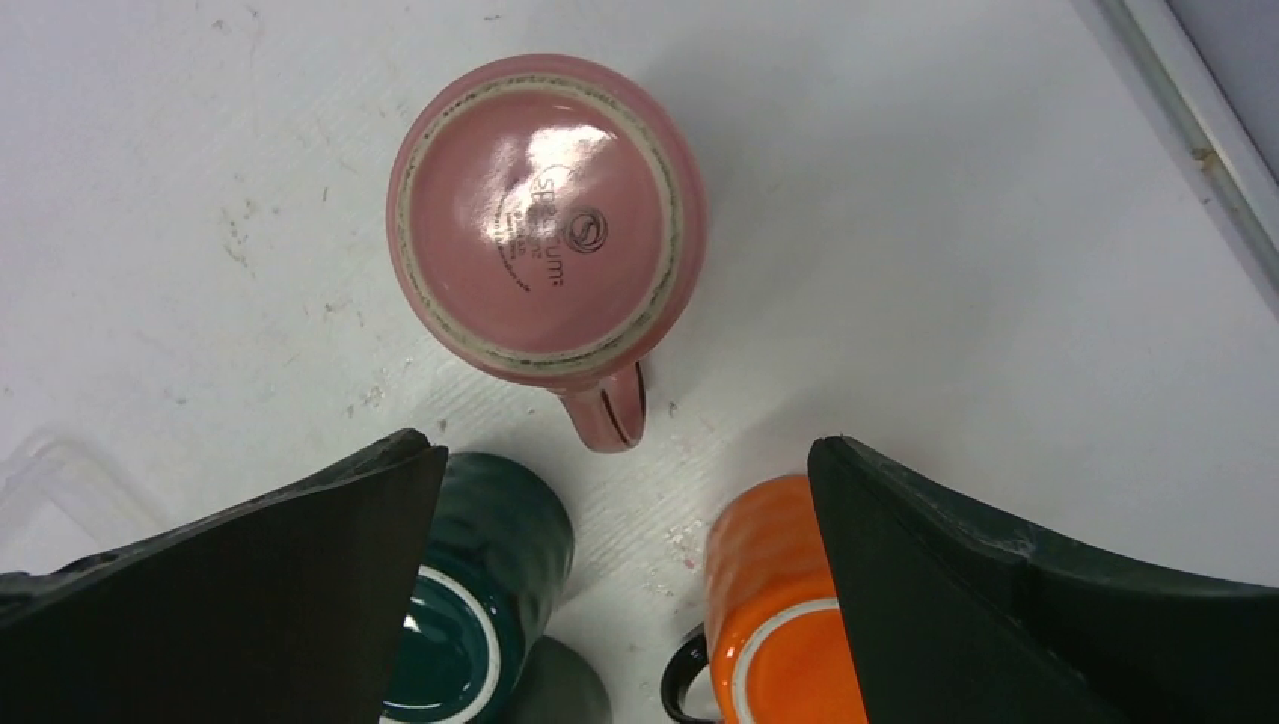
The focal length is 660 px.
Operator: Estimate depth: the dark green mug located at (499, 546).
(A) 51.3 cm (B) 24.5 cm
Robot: (B) 24.5 cm
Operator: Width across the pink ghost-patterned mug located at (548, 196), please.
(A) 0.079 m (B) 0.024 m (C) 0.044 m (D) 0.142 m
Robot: (A) 0.079 m
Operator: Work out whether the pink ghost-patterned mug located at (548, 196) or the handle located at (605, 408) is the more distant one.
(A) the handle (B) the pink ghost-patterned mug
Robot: (A) the handle
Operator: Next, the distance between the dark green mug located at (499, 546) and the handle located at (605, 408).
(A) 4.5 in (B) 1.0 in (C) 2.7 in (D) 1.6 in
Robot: (C) 2.7 in
